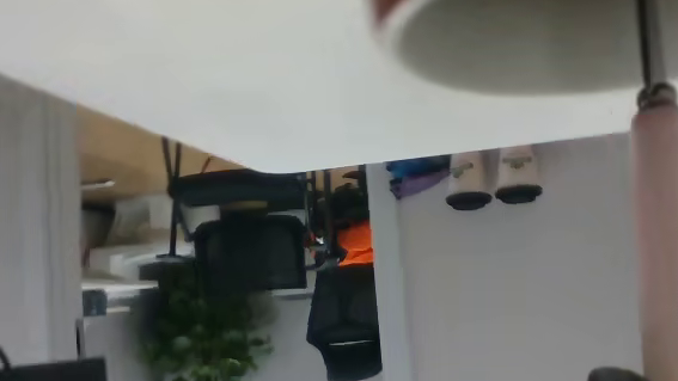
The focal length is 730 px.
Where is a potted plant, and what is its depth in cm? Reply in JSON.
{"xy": [203, 346], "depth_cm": 384.8}
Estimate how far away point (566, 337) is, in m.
1.680
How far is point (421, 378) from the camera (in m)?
1.790
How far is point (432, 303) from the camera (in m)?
1.768
